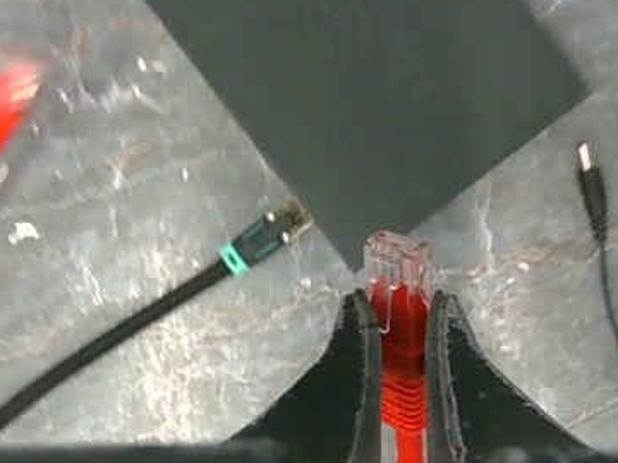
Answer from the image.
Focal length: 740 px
Comparing the surface at x=426, y=36 with the surface at x=38, y=366, the object at greater depth is the surface at x=38, y=366.
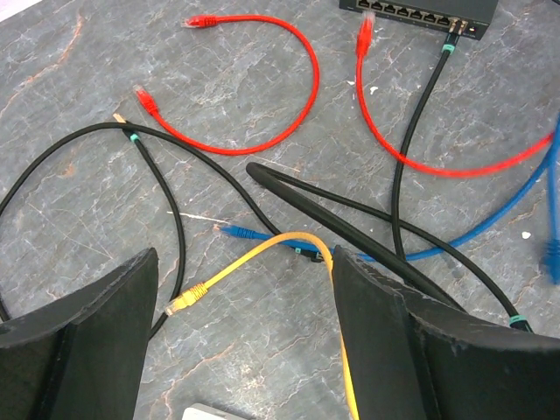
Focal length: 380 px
Comparing the surface at x=348, y=35 with the surface at x=310, y=395, the object at greater depth is the surface at x=348, y=35.
